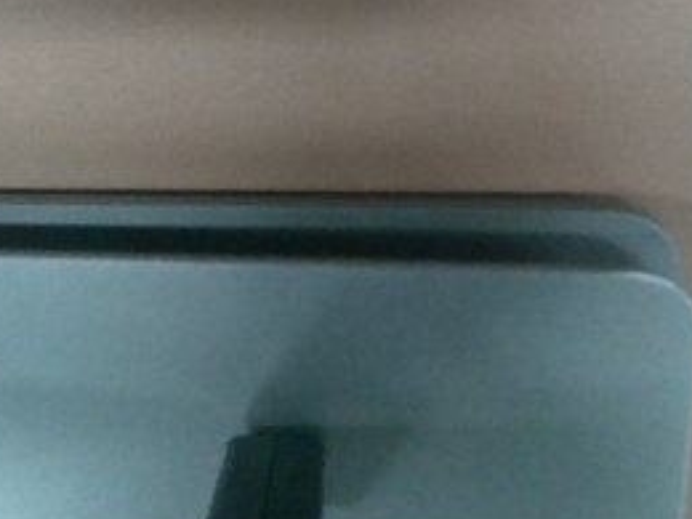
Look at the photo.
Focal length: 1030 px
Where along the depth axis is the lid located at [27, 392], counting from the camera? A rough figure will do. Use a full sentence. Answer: The lid located at [27, 392] lies at roughly 171 millimetres from the camera.
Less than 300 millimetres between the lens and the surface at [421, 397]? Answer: Yep.
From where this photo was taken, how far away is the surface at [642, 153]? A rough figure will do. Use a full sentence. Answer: The surface at [642, 153] lies at roughly 164 millimetres from the camera.
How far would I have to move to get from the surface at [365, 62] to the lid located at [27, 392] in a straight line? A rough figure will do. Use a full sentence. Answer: The distance of the surface at [365, 62] from the lid located at [27, 392] is about 76 millimetres.
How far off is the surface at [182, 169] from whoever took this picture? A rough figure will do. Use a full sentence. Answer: The surface at [182, 169] is at a depth of 173 millimetres.
